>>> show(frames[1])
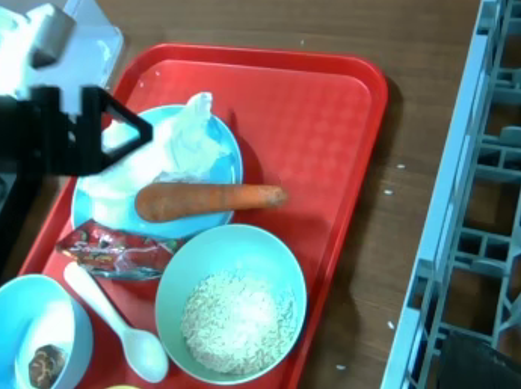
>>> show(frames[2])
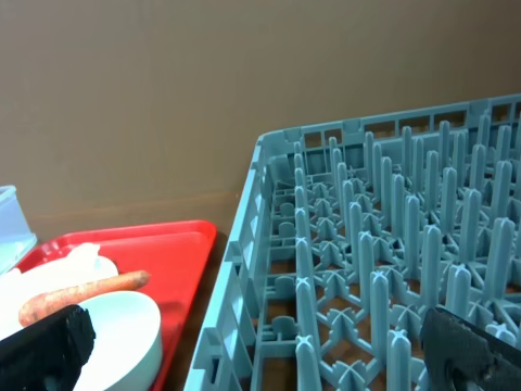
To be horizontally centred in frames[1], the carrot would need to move right.
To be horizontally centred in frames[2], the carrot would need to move right.
